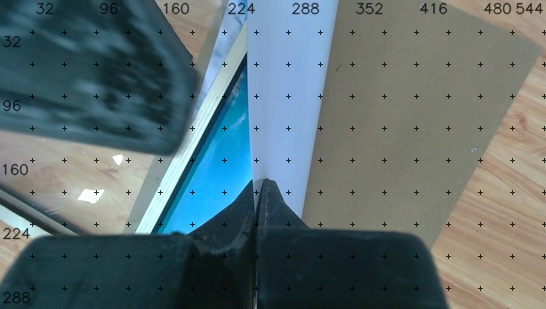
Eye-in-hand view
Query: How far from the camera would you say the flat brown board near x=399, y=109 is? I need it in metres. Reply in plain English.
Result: I'd say 0.278 metres.
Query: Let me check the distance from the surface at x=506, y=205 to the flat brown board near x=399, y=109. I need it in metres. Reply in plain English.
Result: I'd say 0.148 metres.
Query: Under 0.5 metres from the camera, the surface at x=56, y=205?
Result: Yes
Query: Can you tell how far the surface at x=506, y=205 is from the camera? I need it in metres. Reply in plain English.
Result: 0.280 metres.
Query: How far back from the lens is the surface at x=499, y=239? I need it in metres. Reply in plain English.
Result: Looks like 0.283 metres.
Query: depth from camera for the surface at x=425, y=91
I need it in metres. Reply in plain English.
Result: Roughly 0.275 metres from the viewpoint.
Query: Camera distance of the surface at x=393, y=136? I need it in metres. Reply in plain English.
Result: The surface at x=393, y=136 sits about 0.280 metres away.
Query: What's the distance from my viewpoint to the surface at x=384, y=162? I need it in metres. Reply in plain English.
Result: Maybe 0.282 metres.
